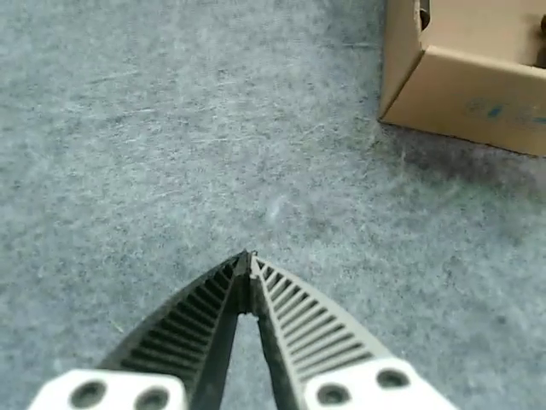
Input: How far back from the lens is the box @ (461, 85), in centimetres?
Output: about 16.9 cm
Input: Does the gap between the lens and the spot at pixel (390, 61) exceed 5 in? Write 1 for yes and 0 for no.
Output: 1
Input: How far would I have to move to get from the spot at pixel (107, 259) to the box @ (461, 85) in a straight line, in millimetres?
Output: about 169 mm
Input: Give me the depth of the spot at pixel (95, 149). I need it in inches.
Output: about 7.2 in
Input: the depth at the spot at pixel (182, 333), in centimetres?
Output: about 9.3 cm
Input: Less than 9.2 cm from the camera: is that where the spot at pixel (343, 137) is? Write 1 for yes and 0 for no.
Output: 0
